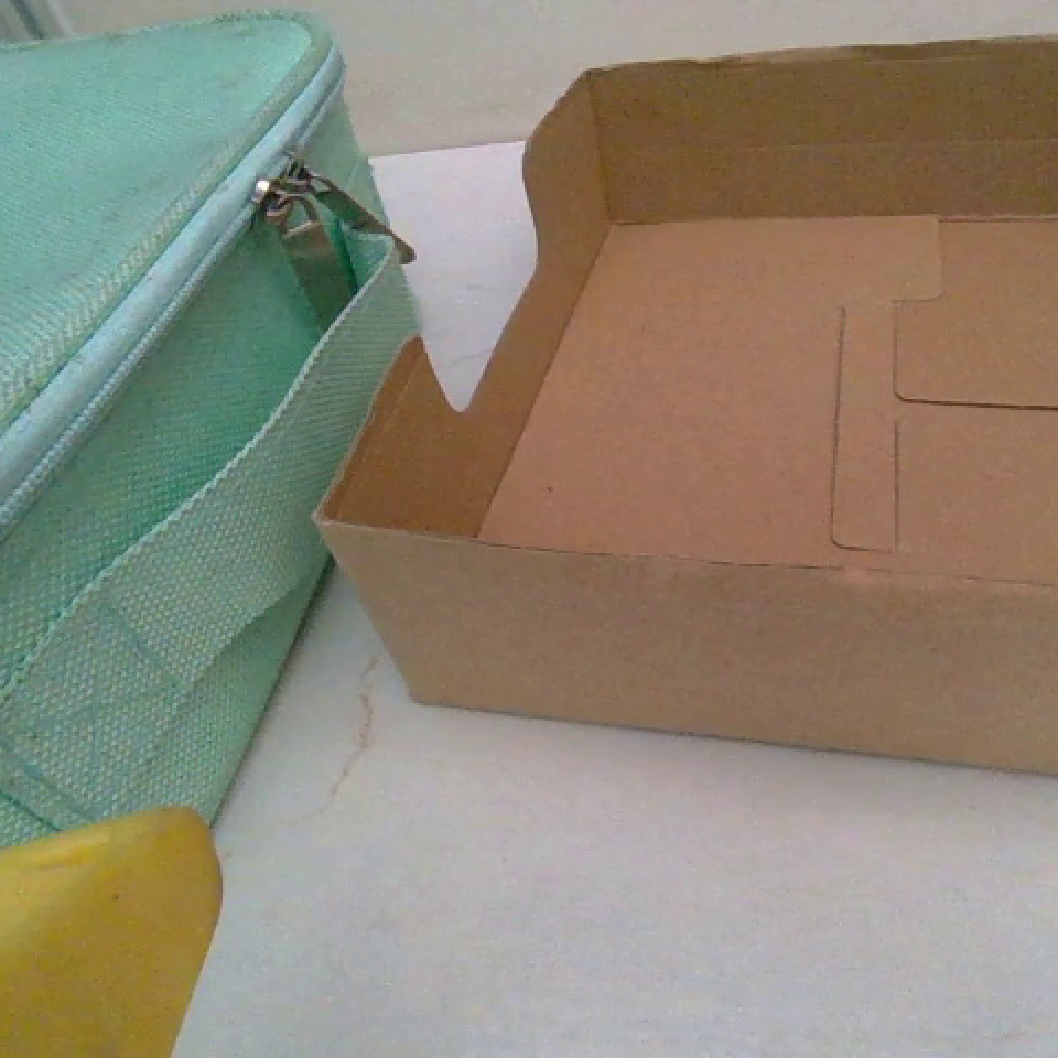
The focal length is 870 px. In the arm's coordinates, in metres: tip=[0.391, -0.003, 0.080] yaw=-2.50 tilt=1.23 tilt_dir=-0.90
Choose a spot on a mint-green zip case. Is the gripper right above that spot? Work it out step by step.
Mint-green zip case: pixel (168, 296)
Going straight down, the gripper lands at: (688, 1029)
Offset right in the picture ~ -0.084 m
Offset up in the picture ~ 0.099 m
Picture right, in the arm's axes = (cos(yaw), sin(yaw)) = (cos(-2.50), sin(-2.50)) = (-0.801, -0.598)
Picture up, in the arm's axes = (-sin(yaw), cos(yaw)) = (0.598, -0.801)
Move = offset right * picture right + offset up * picture up = -0.084 * (-0.801, -0.598) + 0.099 * (0.598, -0.801) = (0.126, -0.029) m
New position = tip + move = (0.391, -0.003) + (0.126, -0.029) = (0.517, -0.032) m
Length of the move = sqrt(0.126**2 + (-0.029)**2) = 0.129 m
Lined up (within 0.02 m)? 0.129 >= 0.02, so no
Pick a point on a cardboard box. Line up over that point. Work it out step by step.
Cardboard box: pixel (891, 428)
Going straight down, the gripper lands at: (688, 1029)
Offset right in the picture ~ 0.060 m
Offset up in the picture ~ 0.137 m
Picture right, in the arm's axes = (cos(yaw), sin(yaw)) = (cos(-2.50), sin(-2.50)) = (-0.801, -0.598)
Picture up, in the arm's axes = (-sin(yaw), cos(yaw)) = (0.598, -0.801)
Move = offset right * picture right + offset up * picture up = 0.060 * (-0.801, -0.598) + 0.137 * (0.598, -0.801) = (0.034, -0.146) m
New position = tip + move = (0.391, -0.003) + (0.034, -0.146) = (0.425, -0.149) m
Length of the move = sqrt(0.034**2 + (-0.146)**2) = 0.150 m
Lined up already (within 0.02 m)? 0.150 >= 0.02, so no
